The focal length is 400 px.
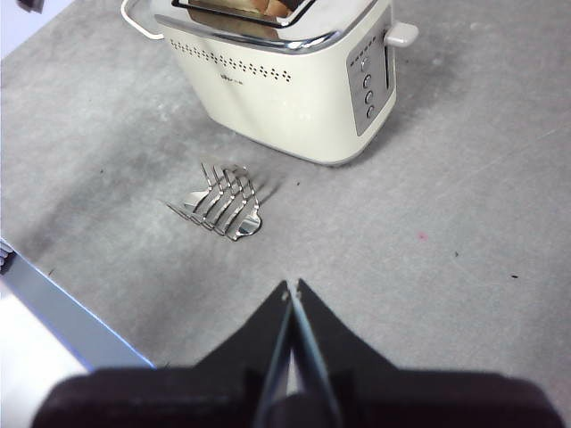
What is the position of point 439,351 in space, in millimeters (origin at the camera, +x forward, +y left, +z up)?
(348, -126, -120)

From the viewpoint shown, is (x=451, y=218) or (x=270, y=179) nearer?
(x=451, y=218)

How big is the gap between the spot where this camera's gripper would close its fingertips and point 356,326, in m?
0.273

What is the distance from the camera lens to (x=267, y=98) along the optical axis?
1.364ft

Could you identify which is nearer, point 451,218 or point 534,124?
point 451,218

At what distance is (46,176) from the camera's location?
0.618 metres

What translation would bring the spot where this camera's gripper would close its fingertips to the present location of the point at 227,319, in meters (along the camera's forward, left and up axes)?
(0.293, 0.069, -0.081)

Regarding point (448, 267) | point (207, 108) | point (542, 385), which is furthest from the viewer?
point (207, 108)

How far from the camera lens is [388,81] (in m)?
0.436

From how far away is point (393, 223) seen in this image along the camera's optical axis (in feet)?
1.397

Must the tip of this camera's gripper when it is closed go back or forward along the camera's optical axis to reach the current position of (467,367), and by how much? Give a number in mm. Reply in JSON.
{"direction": "forward", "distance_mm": 214}

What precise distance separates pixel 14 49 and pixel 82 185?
20.96 inches

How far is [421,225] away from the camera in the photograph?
0.417m

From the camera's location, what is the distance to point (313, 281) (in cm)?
41.4

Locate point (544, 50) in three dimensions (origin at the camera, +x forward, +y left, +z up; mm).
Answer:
(499, -312, 201)

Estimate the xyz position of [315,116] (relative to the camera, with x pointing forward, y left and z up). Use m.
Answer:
(0.401, -0.023, 0.096)

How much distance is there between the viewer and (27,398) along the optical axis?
1.414 feet

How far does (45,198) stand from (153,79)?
259mm

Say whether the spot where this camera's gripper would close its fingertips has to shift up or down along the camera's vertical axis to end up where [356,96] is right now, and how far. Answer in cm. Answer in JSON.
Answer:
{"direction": "up", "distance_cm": 14.4}

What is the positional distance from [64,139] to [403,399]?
73.0cm

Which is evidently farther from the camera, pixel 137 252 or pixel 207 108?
pixel 207 108

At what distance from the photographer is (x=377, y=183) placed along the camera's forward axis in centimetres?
45.8

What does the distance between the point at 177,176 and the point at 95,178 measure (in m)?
0.134

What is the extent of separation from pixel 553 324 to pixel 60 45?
0.970m

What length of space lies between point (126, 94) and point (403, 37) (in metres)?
0.492

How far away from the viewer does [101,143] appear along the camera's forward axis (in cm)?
62.8

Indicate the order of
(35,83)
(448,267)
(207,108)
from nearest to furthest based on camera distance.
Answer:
1. (448,267)
2. (207,108)
3. (35,83)
